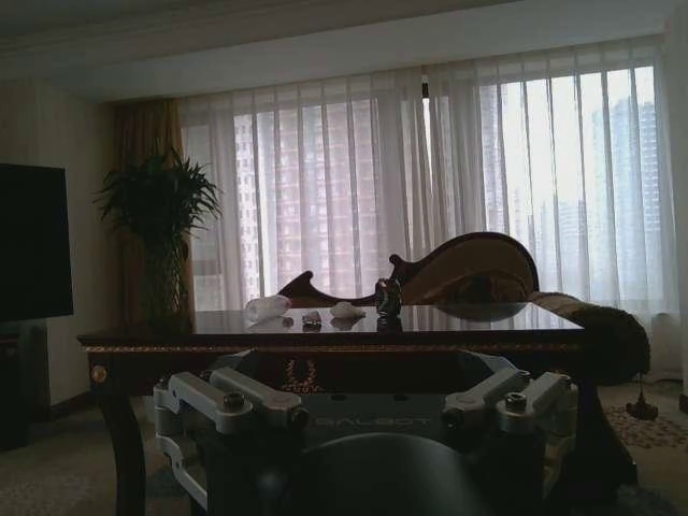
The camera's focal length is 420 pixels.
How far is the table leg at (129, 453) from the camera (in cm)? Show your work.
Actual size ~ 6.8 cm
Edges: (115, 456), (142, 452)
Size in pixels = sqrt((142 - 115)**2 + (456 - 452)**2) = 27 px
Depth = focal length * actual size / size in pixels = 420 * 6.8 / 27 = 105.8 cm
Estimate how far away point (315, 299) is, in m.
2.62
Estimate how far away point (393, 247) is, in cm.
314.0
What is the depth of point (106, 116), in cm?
330.6
